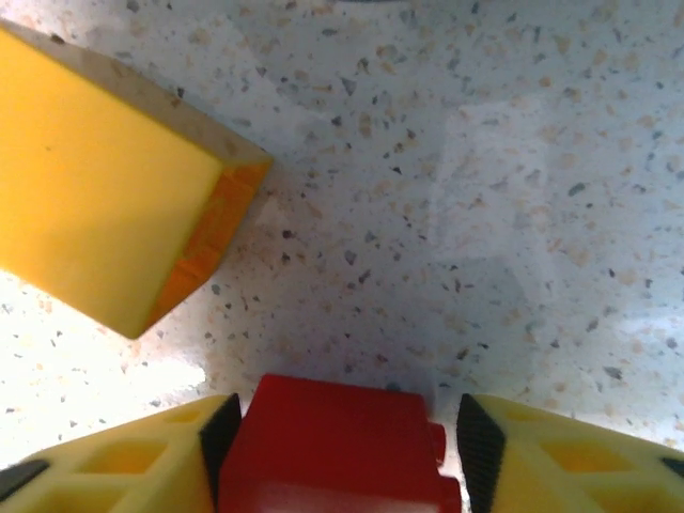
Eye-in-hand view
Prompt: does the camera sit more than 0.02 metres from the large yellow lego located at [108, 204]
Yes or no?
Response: Yes.

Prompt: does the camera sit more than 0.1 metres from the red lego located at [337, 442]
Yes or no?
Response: No.

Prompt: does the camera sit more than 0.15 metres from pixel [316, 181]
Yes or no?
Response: No.

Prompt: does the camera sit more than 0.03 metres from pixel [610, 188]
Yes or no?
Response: Yes.

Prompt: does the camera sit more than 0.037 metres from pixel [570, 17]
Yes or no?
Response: Yes.

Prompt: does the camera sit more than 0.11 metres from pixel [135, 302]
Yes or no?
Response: No.

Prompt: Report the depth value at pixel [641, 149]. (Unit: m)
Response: Approximately 0.081 metres.

